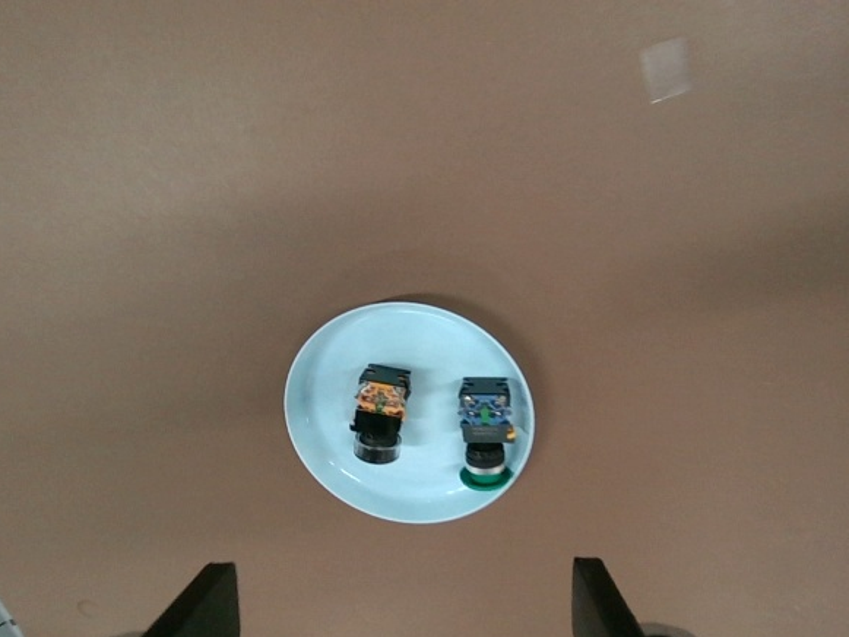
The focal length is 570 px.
Input: Gripper needs to go left or right to reach the light blue plate at [325, 439]?
Output: Left.
Input: Compute the distance along the gripper's forward axis from the finger tips to the green-capped switch at [487, 427].
Output: 9.0 inches.
Input: Calculate the end-effector-frame translation, excluding approach, that aligns the gripper with the orange switch at [383, 411].
Output: Left by 1.3 inches, up by 0.2 inches.
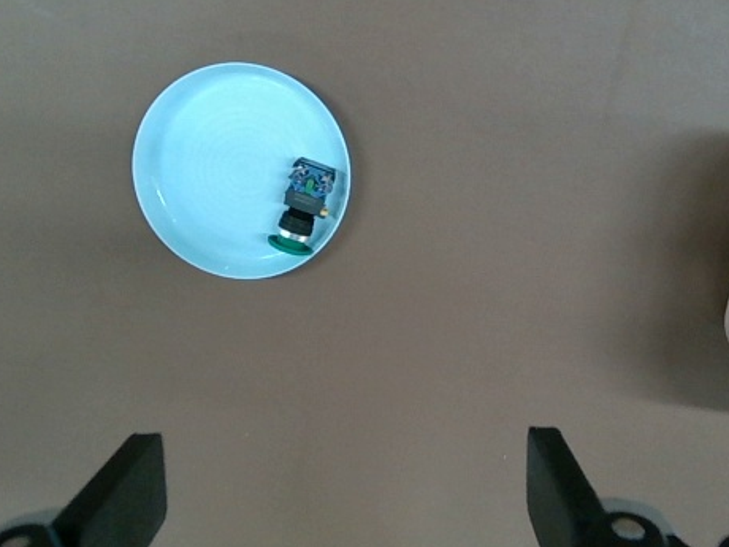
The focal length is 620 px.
Input: Gripper needs to go left or right to reach the green-capped switch at [306, 206]?
Output: Left.
Input: Compute the distance along the gripper's forward axis from the finger tips to the green-capped switch at [306, 206].
Output: 13.5 inches.
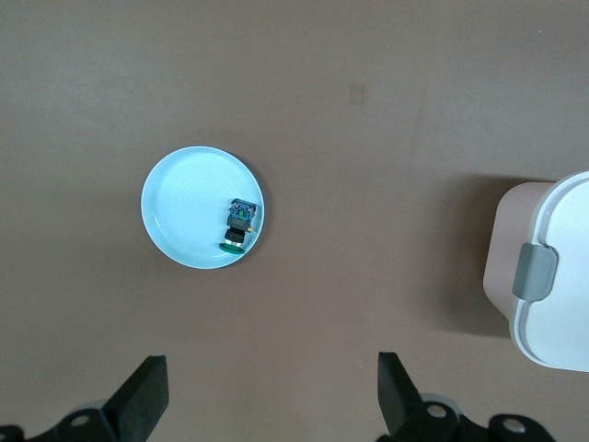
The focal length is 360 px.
Input: Gripper needs to go left or right to reach the box at [552, 276]?
Output: Right.
Input: Compute the distance along the gripper's forward axis from the finger tips to the box at [552, 276].
Output: 8.9 inches.
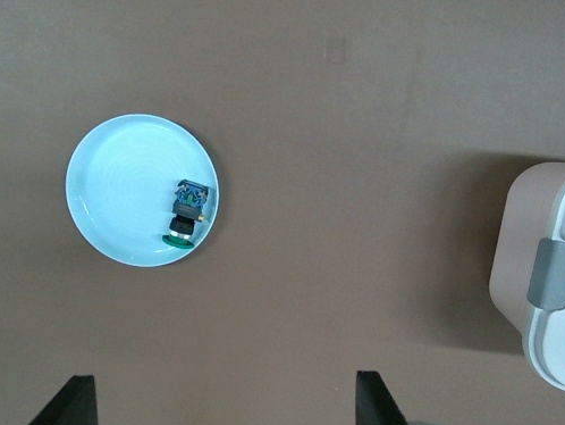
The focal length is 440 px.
Input: Gripper needs to go left or right to reach the light blue plate at [112, 193]?
Output: Left.
Input: Compute the distance along the gripper's forward axis from the finger tips to the green cap at [187, 213].
Output: 13.8 inches.
